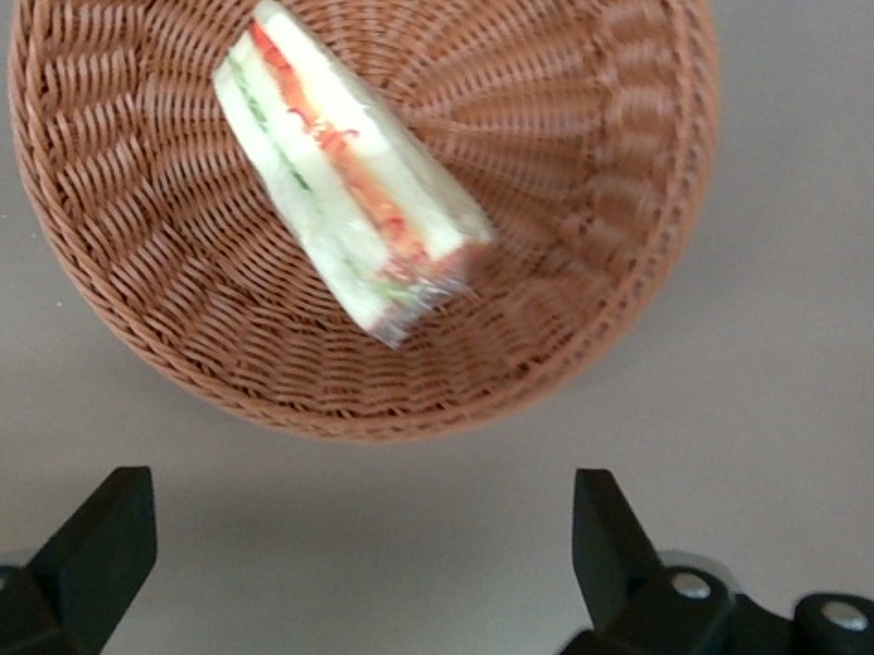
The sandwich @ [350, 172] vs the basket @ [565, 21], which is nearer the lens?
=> The sandwich is in front.
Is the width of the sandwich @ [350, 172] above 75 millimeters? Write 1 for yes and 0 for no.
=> 0
